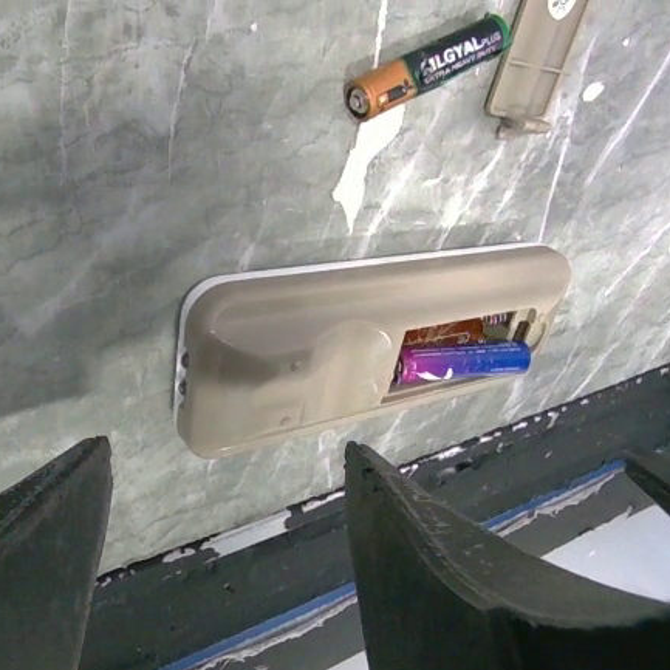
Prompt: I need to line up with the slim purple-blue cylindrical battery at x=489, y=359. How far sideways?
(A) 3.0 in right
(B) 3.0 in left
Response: (A)

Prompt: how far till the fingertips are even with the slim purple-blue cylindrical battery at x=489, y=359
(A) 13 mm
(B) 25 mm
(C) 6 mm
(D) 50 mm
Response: (D)

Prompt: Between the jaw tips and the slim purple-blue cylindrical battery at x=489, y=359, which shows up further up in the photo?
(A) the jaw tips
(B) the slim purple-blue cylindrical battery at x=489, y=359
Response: (B)

